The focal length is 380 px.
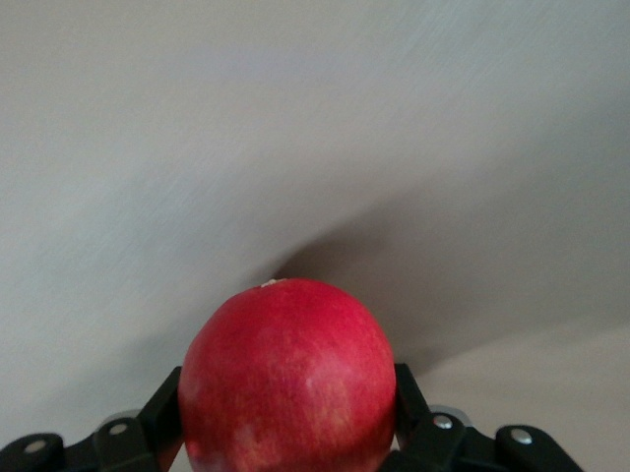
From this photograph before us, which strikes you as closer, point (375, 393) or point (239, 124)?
point (375, 393)

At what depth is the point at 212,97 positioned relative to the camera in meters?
0.146

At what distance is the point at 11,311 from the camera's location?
19.1 cm

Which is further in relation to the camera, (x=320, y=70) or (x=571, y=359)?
(x=571, y=359)

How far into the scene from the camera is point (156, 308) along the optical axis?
178mm

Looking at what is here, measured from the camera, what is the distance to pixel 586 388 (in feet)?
0.534

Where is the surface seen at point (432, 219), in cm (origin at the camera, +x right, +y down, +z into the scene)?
(4.5, -0.7, 15.0)

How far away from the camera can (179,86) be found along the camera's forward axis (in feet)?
0.481

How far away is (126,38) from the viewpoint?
0.144m

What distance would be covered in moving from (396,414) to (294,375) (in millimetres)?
47

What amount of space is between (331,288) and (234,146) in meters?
0.068

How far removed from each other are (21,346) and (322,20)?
0.216 metres

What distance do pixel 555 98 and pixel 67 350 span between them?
0.244m

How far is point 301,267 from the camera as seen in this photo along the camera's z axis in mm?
162

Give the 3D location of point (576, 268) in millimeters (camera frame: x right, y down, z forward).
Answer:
(102, 12, 148)

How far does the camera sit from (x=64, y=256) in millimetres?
176

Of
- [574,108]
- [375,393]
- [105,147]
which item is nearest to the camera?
[375,393]
